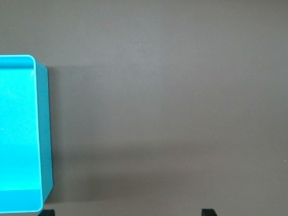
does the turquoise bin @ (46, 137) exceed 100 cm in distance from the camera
no
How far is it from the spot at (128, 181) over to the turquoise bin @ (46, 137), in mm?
approximately 225 mm
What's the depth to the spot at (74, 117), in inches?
approximately 23.4 in
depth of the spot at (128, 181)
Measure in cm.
approximately 61.2 cm
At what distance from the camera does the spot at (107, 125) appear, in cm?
approximately 59.9 cm
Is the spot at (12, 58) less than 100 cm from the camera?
yes
